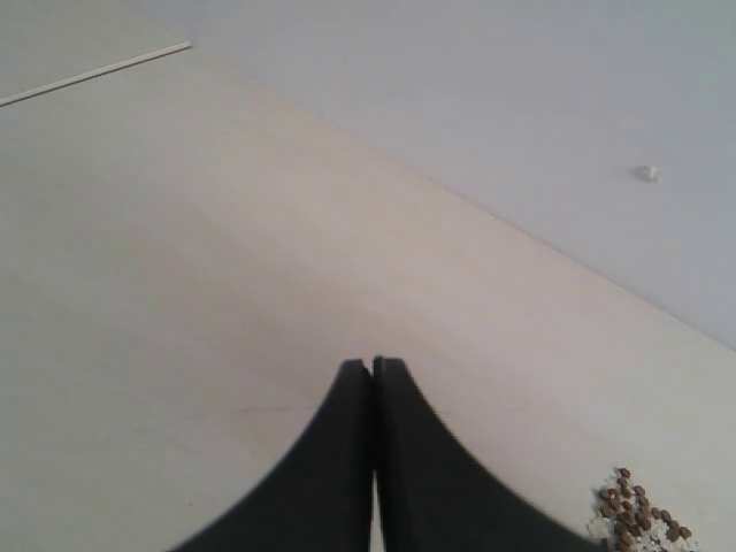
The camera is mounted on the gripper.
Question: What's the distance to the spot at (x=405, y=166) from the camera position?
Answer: 64.9 centimeters

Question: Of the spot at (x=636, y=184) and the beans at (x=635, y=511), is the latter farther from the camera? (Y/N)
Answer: N

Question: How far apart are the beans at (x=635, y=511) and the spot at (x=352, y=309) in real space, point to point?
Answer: 23.5 centimeters

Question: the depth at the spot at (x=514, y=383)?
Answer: 43.6 centimeters

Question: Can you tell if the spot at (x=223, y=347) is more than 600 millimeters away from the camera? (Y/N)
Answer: N

